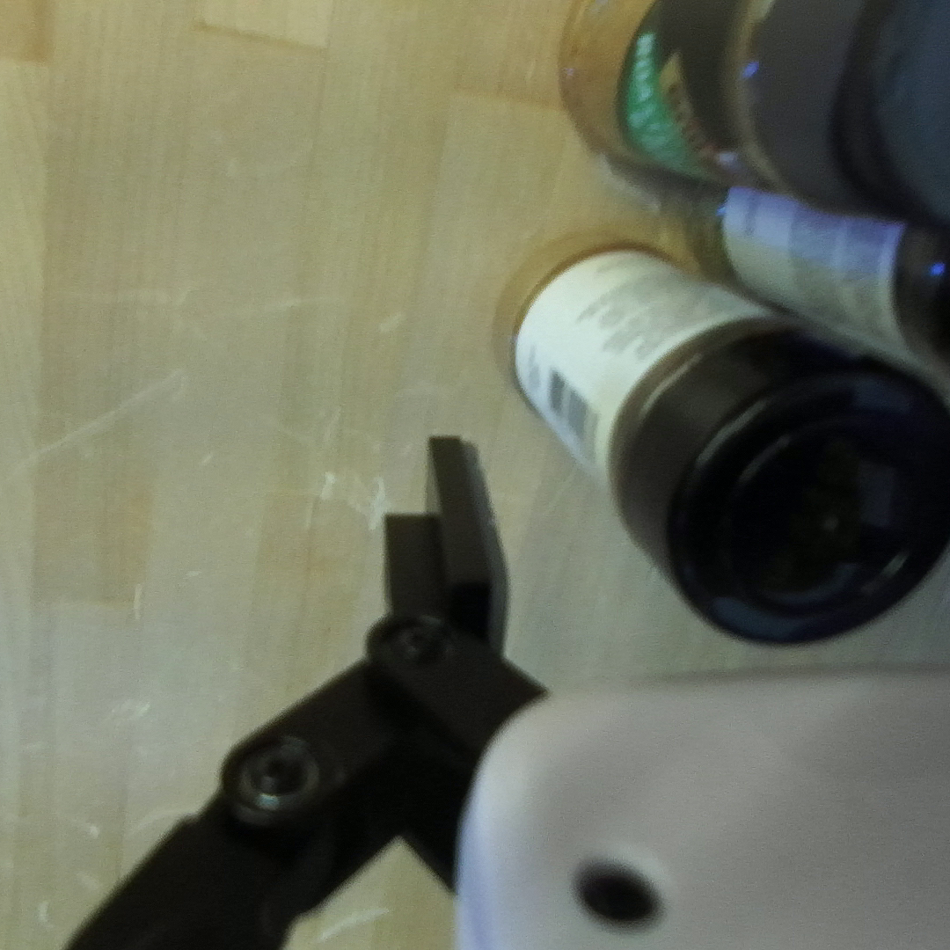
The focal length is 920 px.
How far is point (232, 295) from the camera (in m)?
0.216
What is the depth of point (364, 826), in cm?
10.1
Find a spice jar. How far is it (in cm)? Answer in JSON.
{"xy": [829, 484], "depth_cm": 12.9}
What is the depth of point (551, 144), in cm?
21.1
